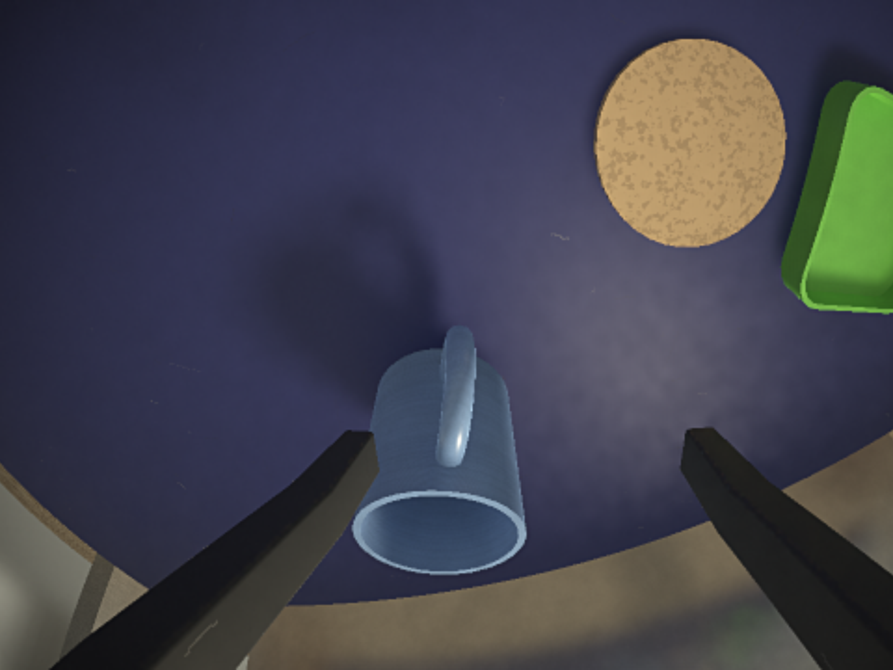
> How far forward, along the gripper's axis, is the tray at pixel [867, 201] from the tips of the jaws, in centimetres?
10.5
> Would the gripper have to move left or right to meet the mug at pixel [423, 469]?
left
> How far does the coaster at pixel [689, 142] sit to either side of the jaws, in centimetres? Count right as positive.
6.4
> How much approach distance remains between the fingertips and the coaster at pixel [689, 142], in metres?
0.084
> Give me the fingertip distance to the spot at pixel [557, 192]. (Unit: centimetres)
11.1
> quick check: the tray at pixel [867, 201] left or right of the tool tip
right
